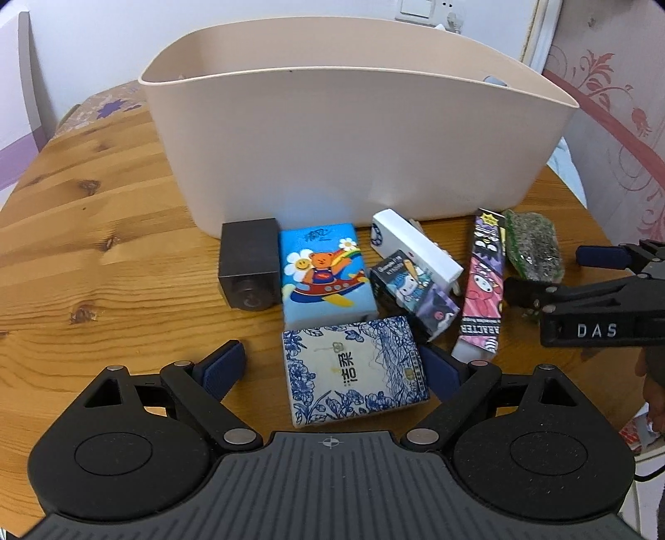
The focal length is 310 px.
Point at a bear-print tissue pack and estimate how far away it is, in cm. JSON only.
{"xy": [324, 274], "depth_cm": 16.6}
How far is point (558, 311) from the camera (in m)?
0.129
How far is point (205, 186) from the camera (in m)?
0.151
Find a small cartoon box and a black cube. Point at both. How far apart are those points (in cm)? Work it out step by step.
Small cartoon box: at (412, 295), depth ≈ 16.0 cm
Black cube: at (249, 266), depth ≈ 15.6 cm
Difference across the image ≈ 8.6 cm
Depth difference = 16.0 - 15.6 = 0.4 cm
Distance = √(difference across the image² + depth difference²) = √(8.6² + 0.4²) = 8.6 cm
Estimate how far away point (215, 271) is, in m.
0.190
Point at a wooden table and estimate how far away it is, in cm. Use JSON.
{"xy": [104, 232], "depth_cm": 20.5}
